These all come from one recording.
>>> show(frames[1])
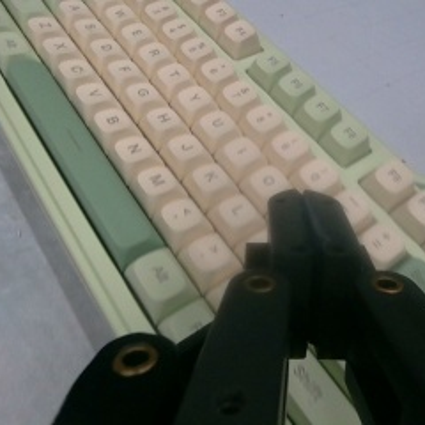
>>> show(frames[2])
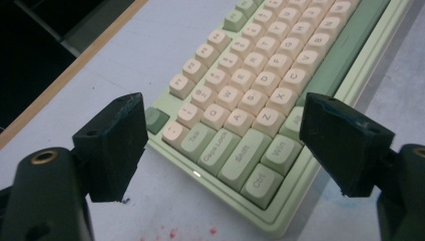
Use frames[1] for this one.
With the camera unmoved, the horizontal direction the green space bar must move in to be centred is right.
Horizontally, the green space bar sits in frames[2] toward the right.
